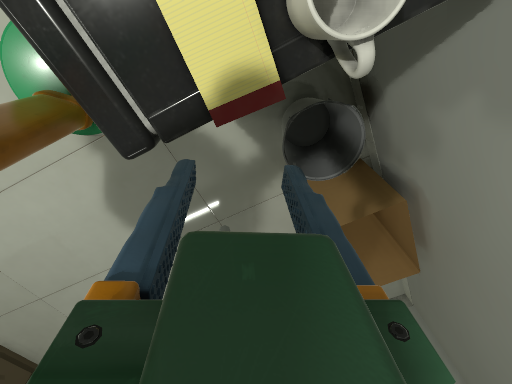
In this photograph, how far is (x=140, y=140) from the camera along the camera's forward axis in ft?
1.07

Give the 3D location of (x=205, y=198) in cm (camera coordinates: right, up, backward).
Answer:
(-24.4, -3.1, -122.9)

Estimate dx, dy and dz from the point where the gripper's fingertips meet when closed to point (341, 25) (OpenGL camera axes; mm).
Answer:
(101, 164, -100)

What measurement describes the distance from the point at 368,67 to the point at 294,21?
0.298 ft

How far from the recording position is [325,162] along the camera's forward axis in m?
0.99

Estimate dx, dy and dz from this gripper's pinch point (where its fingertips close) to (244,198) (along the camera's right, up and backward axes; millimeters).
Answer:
(-46, -44, -1076)

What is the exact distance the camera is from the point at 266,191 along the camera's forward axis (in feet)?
4.04

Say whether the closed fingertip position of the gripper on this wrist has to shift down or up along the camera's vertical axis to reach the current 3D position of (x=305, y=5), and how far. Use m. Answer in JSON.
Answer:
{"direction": "up", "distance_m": 0.129}

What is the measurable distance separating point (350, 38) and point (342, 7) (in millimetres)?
96

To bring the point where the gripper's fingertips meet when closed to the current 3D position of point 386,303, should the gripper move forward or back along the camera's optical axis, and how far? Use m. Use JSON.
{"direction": "back", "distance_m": 0.103}

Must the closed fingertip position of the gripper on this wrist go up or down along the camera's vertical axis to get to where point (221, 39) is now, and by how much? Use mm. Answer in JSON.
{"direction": "up", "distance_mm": 148}

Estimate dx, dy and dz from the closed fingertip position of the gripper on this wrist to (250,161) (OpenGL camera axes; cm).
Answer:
(-1.4, 12.6, -97.9)

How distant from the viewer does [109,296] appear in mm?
68

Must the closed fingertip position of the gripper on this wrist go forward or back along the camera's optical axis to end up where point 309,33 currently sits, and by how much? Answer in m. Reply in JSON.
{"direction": "forward", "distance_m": 0.074}

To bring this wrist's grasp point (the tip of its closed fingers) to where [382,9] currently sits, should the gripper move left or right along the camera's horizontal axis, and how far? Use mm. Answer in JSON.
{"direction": "right", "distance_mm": 113}

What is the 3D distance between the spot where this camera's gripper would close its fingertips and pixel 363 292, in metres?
0.11

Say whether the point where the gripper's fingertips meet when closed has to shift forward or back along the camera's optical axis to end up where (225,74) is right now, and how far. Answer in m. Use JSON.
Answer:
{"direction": "forward", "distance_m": 0.115}

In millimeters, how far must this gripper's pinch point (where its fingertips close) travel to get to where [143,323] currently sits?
121

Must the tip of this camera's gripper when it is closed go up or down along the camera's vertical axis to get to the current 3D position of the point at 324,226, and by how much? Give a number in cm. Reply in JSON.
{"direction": "down", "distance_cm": 2.7}

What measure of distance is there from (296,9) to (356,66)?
77mm
